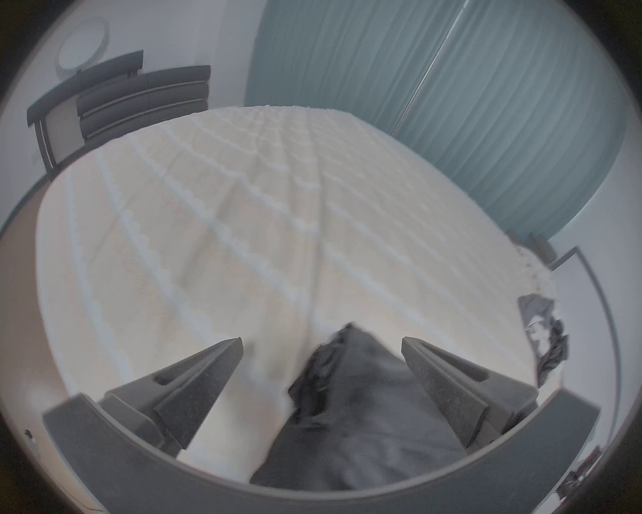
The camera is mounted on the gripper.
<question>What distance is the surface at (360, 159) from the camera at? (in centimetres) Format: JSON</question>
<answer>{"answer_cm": 42.2}</answer>
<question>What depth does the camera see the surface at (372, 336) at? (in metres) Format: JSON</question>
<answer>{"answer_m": 0.164}</answer>
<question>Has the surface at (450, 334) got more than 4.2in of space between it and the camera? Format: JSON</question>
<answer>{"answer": true}</answer>
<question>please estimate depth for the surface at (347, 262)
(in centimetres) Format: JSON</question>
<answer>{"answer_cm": 20.6}</answer>
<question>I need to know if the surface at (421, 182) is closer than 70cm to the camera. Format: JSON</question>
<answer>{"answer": true}</answer>
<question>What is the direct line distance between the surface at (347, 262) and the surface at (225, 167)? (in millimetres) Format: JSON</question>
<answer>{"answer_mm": 228}</answer>
